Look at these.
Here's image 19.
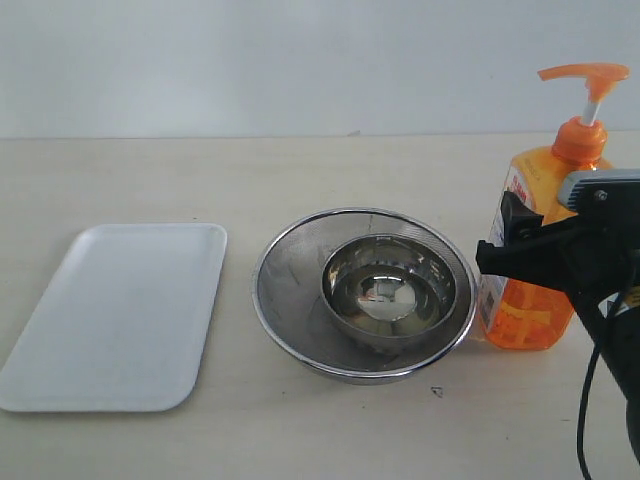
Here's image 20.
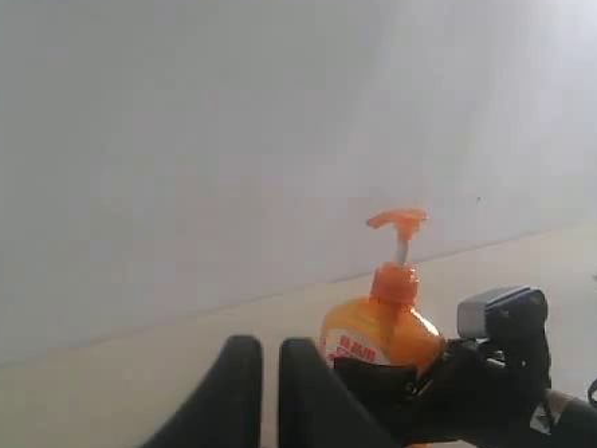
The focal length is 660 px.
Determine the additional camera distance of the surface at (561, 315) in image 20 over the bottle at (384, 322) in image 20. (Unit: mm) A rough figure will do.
Around 679 millimeters
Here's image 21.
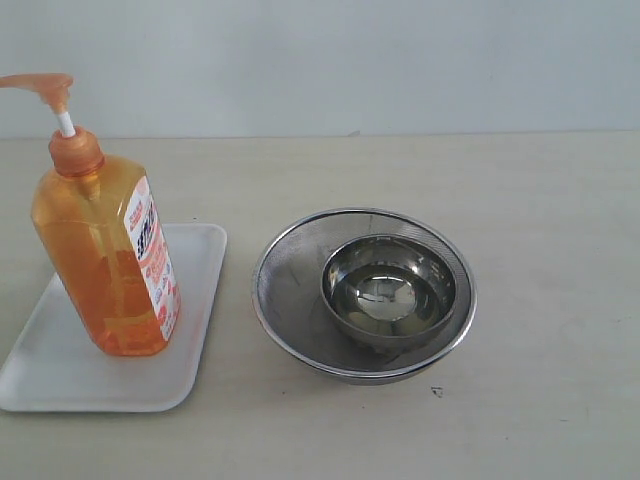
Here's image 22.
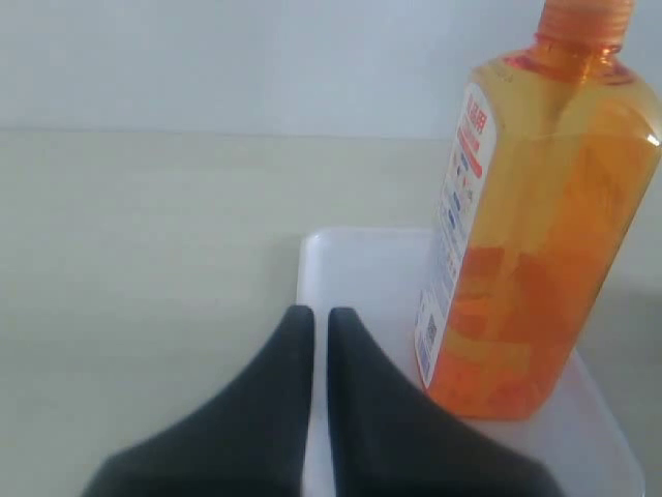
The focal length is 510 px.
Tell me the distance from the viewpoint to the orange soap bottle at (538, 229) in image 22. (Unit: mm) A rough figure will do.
Around 248 millimeters
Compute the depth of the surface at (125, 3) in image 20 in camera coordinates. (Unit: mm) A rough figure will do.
Around 684 millimeters
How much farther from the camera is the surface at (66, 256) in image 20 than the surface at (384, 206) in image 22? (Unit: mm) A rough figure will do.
190 millimeters
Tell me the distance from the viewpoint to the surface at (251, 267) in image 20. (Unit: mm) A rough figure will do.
Around 990 millimeters
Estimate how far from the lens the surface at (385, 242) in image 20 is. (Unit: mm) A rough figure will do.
Around 1226 millimeters
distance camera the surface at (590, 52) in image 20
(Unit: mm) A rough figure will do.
Around 1511 millimeters
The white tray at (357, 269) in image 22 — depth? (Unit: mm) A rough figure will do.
Around 461 millimeters
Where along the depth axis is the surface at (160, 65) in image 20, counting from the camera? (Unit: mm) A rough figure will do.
Around 740 millimeters
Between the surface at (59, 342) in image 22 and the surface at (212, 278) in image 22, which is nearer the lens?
The surface at (59, 342) in image 22
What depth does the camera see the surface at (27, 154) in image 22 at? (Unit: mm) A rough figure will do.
Around 646 millimeters
